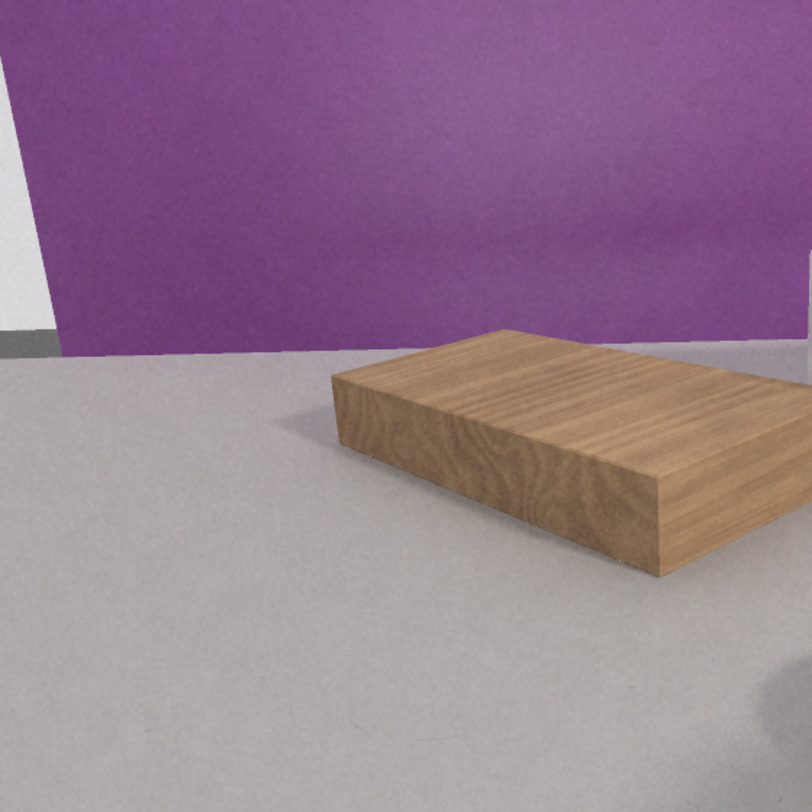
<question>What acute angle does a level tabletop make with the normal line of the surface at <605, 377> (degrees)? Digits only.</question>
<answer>90</answer>
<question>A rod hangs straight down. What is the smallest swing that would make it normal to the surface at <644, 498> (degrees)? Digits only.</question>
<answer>90</answer>
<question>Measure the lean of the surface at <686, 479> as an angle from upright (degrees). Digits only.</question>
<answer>0</answer>
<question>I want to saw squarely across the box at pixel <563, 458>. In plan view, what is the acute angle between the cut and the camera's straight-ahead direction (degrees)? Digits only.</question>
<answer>55</answer>
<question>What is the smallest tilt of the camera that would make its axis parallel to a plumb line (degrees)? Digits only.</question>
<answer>73</answer>
